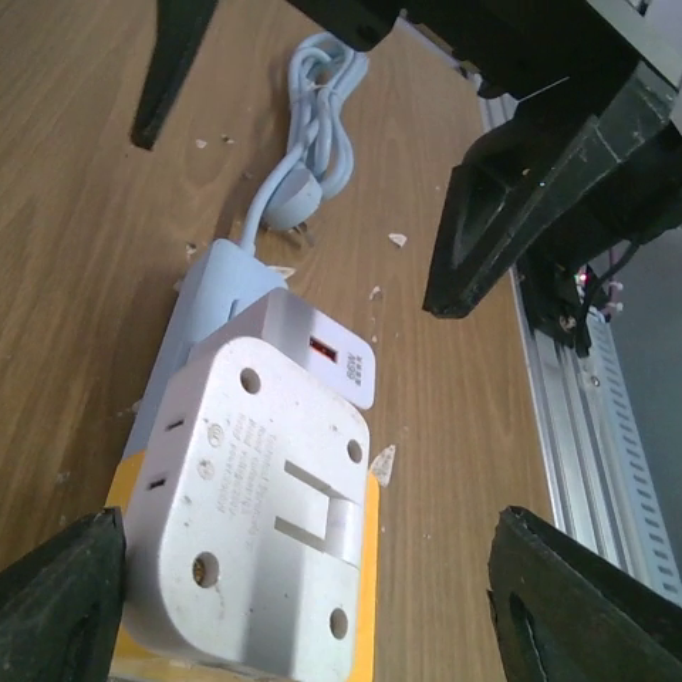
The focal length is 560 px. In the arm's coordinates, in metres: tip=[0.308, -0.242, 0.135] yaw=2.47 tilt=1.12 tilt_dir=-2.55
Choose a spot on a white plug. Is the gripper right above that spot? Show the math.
White plug: pixel (330, 351)
Going straight down, the gripper lands at: (255, 567)
Offset right in the picture ~ 0.038 m
Offset up in the picture ~ 0.079 m
Picture right, in the arm's axes = (cos(yaw), sin(yaw)) = (cos(2.47), sin(2.47)) = (-0.783, 0.622)
Picture up, in the arm's axes = (-sin(yaw), cos(yaw)) = (-0.622, -0.783)
Move = offset right * picture right + offset up * picture up = 0.038 * (-0.783, 0.622) + 0.079 * (-0.622, -0.783) = (-0.079, -0.038) m
Goal = tip + move = (0.308, -0.242) + (-0.079, -0.038) = (0.229, -0.280) m
Distance to move = sqrt((-0.079)**2 + (-0.038)**2) = 0.088 m
Lined up (within 0.02 m)? 0.088 >= 0.02, so no
